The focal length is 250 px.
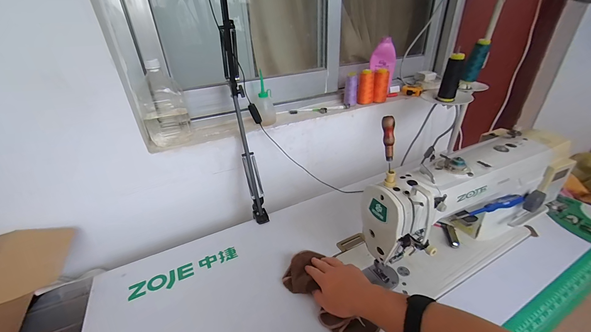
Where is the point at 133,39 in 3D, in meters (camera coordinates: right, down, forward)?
(-0.364, -0.286, 0.567)

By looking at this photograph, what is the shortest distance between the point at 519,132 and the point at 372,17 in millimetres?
756

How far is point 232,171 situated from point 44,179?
466 millimetres

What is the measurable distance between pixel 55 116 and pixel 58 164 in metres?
0.12

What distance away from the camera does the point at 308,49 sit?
862mm

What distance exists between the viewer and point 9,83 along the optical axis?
57.3 centimetres

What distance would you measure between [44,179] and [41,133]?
0.12 metres

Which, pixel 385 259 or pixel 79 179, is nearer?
pixel 385 259

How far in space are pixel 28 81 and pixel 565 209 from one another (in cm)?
136.5

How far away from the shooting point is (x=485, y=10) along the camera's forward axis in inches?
27.47

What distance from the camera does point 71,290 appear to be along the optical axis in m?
0.57

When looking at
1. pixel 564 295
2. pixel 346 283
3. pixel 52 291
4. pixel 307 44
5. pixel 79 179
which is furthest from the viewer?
pixel 307 44

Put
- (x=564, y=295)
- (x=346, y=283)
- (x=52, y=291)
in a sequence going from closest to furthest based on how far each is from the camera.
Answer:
1. (x=346, y=283)
2. (x=564, y=295)
3. (x=52, y=291)

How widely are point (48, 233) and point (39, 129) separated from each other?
0.852ft

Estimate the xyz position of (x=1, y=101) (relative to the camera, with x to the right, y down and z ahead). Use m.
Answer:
(-0.666, -0.146, 0.571)

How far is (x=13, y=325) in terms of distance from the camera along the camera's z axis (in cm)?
47.3

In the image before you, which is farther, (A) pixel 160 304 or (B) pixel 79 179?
(B) pixel 79 179

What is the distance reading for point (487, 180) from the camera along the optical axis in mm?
470

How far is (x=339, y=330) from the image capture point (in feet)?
1.40

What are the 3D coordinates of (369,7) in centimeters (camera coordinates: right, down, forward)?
(30.6, -65.4, 104.0)

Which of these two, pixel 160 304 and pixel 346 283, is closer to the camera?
pixel 346 283

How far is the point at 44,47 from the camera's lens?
1.903 ft

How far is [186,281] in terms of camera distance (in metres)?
0.54
